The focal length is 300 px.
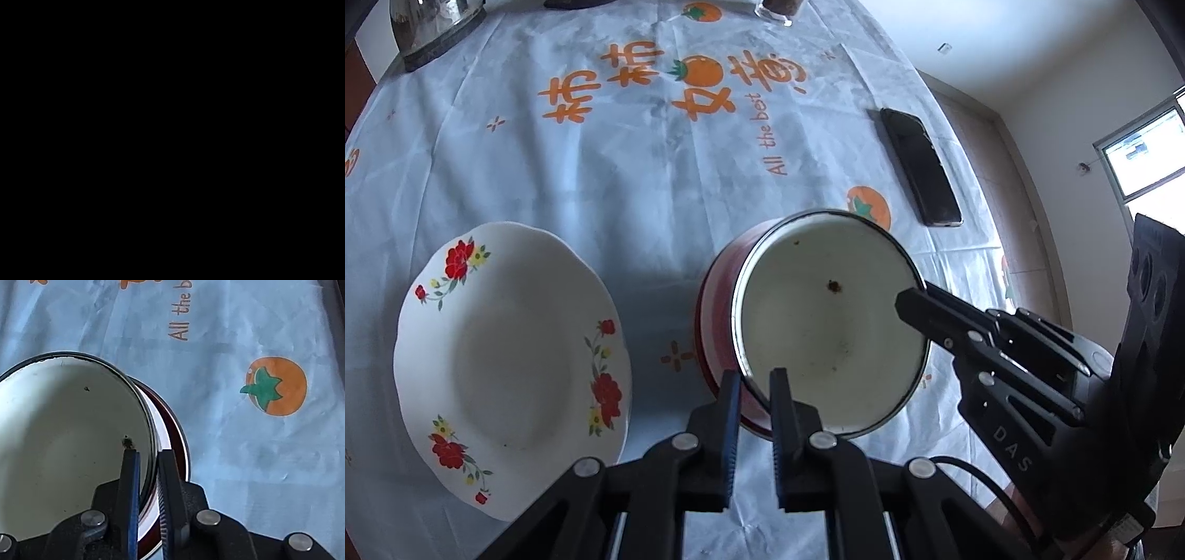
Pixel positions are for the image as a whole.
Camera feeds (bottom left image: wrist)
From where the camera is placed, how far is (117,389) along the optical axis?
0.507 ft

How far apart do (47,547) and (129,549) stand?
2.2 centimetres

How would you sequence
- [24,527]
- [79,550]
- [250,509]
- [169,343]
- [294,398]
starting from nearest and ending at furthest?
[79,550]
[24,527]
[250,509]
[294,398]
[169,343]

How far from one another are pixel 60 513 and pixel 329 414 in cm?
21.0

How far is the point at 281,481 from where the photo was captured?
20.9 centimetres

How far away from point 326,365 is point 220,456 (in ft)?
0.409

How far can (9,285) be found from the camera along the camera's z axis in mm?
315

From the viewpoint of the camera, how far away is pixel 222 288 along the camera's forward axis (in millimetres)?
277

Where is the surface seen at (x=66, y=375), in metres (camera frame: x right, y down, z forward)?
(-0.060, -0.025, 0.163)

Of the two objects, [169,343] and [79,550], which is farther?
[169,343]

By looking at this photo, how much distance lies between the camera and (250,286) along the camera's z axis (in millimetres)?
276

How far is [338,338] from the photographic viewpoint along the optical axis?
247 millimetres

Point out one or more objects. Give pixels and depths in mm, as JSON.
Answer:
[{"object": "pale tablecloth", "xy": [239, 460], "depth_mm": 218}]

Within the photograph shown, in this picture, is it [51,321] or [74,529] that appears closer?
[74,529]

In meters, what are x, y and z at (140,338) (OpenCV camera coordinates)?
(-0.028, -0.073, 0.264)

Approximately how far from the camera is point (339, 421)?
0.220m

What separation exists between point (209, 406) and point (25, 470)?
0.142 m

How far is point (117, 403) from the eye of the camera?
0.161 meters
